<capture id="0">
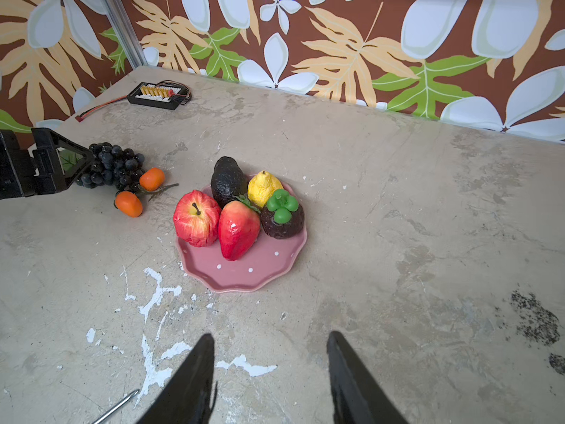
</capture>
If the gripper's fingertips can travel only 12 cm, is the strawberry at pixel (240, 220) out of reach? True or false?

True.

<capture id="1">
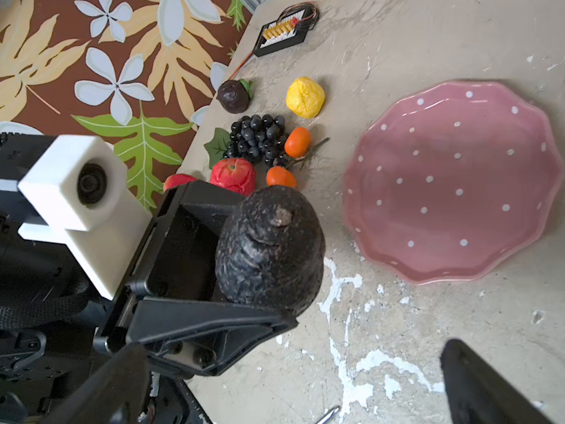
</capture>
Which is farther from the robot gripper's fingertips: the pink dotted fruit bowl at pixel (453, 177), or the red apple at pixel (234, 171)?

red apple

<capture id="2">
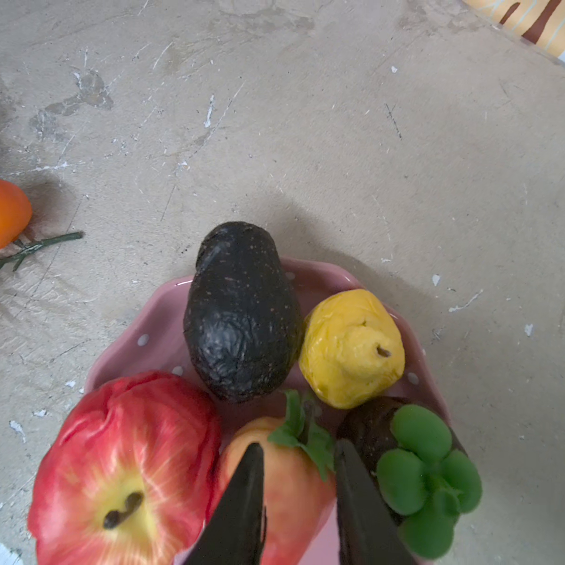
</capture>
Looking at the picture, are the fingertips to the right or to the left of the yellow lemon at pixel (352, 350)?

left

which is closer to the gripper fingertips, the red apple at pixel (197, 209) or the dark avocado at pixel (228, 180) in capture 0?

red apple

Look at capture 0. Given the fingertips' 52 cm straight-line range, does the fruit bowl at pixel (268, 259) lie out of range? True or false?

False.

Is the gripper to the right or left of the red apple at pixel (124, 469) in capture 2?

right

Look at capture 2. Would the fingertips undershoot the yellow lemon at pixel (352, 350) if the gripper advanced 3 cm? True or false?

True.

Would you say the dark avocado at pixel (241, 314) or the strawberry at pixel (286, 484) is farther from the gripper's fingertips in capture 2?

dark avocado

